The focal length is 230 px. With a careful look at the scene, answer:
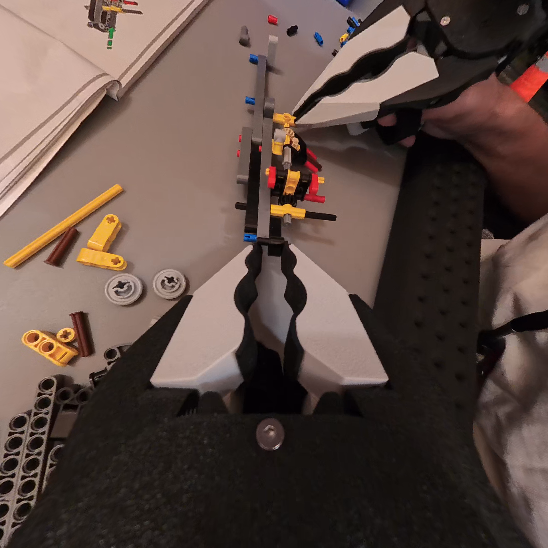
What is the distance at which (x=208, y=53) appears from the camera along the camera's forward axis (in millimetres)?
209

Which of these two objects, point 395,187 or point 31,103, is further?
point 395,187

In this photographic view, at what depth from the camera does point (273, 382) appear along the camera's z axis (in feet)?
0.49

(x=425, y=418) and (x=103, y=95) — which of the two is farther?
(x=103, y=95)

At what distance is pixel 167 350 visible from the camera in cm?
7.2

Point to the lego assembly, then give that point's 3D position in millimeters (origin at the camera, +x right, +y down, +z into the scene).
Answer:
[263,183], at (-7, -61, 156)

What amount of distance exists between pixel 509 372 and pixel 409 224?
14.4 centimetres

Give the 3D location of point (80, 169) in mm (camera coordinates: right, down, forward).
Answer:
(-124, -67, 147)

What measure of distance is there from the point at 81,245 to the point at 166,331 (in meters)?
0.10

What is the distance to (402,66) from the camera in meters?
0.17

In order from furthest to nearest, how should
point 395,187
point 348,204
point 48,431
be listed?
point 395,187
point 348,204
point 48,431

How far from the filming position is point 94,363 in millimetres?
123

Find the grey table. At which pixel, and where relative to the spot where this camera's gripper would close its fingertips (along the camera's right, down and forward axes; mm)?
[177,148], offset (-72, -80, 21)

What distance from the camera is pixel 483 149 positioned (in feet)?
0.83

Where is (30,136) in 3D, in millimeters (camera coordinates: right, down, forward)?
(-141, -80, 134)

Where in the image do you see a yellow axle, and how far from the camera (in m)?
[63,225], 0.132 m

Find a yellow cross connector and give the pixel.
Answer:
(283, 118)

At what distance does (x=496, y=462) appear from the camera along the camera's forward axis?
0.600 feet

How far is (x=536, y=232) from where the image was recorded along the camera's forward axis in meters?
0.23

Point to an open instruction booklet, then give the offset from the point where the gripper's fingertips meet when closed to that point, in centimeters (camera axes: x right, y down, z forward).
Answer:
[59,74], offset (-13.6, -11.2, -0.7)

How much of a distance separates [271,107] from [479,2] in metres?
0.15

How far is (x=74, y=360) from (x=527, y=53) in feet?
11.00
